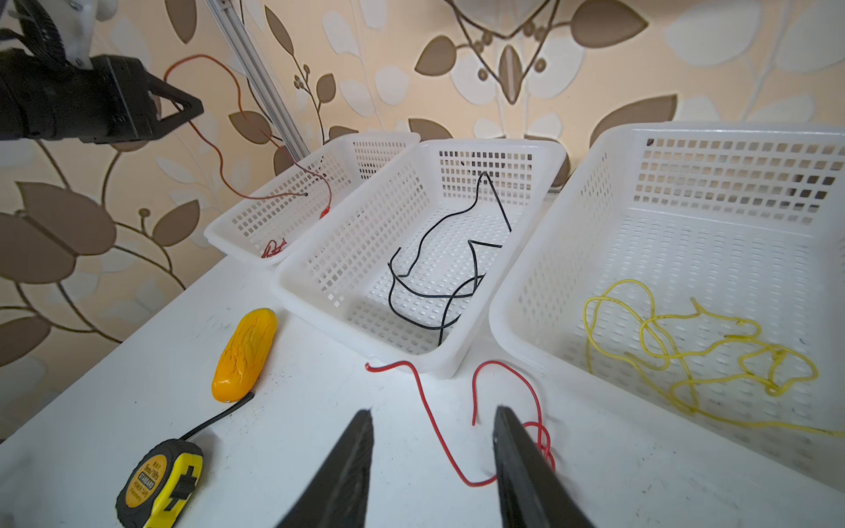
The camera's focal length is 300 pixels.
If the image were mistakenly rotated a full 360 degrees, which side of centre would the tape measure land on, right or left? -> left
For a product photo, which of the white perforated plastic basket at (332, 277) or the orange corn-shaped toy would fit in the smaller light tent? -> the orange corn-shaped toy
